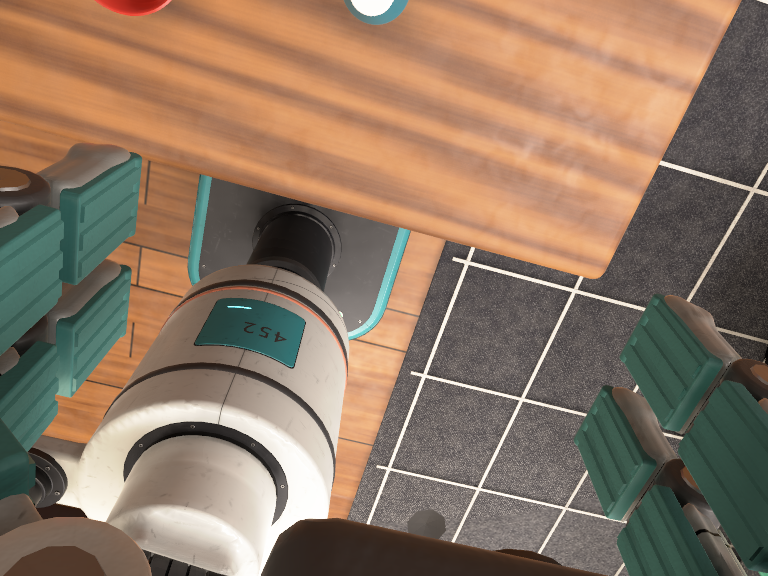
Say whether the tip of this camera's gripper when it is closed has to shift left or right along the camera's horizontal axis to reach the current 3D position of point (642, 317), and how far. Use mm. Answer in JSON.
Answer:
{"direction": "right", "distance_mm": 62}

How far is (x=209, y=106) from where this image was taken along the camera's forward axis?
656 millimetres

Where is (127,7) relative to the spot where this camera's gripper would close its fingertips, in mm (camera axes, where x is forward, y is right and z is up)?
(423, -240, 269)

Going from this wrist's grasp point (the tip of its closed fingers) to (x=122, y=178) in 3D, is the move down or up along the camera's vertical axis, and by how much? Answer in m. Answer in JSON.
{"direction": "up", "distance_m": 0.028}

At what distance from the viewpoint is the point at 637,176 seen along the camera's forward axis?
681mm

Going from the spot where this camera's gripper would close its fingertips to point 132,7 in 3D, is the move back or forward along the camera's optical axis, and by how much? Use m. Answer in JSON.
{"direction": "forward", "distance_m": 0.425}

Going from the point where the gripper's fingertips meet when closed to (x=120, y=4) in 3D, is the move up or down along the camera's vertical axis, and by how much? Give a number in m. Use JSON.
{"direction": "up", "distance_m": 0.272}

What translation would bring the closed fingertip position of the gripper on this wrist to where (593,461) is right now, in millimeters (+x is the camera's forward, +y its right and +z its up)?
(3, 53, -37)

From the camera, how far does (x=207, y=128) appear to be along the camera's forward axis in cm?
66.7

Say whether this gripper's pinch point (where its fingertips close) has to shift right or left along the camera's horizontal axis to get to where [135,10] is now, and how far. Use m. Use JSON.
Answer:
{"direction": "left", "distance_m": 0.231}

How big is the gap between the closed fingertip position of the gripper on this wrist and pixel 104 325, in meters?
0.06

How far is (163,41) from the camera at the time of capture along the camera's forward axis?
626 mm

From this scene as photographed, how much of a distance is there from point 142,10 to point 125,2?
0.03 meters

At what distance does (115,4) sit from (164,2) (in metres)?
0.05

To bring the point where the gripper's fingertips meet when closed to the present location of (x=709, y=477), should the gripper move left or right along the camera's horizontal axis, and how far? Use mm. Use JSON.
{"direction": "right", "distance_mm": 60}

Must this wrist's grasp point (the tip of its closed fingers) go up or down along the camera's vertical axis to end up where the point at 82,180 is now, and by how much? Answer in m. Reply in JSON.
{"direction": "up", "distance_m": 0.026}

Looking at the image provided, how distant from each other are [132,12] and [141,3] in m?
0.02

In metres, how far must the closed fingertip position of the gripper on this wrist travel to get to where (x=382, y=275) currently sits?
1.24

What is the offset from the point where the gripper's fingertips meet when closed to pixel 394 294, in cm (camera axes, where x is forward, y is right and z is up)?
(148.5, 2.8, -1.2)

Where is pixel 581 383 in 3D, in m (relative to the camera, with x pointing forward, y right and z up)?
(1.742, 0.562, -0.272)
